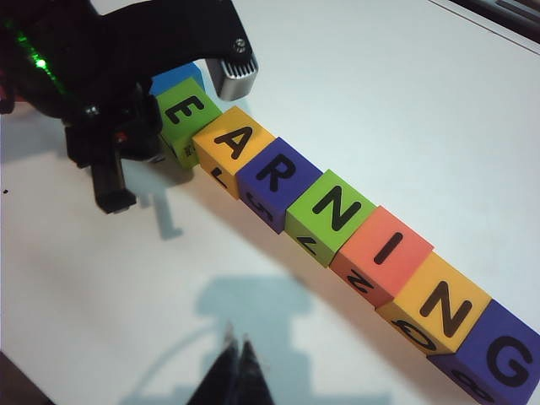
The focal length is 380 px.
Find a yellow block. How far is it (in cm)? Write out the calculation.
Pixel: (233, 138)
Opposite edges: (210, 174), (254, 121)
Size in the image = √((254 − 210)² + (174 − 121)²) = 69 px
Physical size ≈ 6.2 cm
Depth = focal length × physical size ÷ size in the image = 380 × 6.2 ÷ 69 = 34.1 cm
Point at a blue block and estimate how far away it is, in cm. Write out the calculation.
Pixel: (278, 175)
Opposite edges: (253, 209), (299, 154)
Size in the image = √((299 − 253)² + (209 − 154)²) = 72 px
Physical size ≈ 6.3 cm
Depth = focal length × physical size ÷ size in the image = 380 × 6.3 ÷ 72 = 33.2 cm
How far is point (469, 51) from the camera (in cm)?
43.0
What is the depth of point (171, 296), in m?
0.317
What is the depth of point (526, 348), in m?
0.258
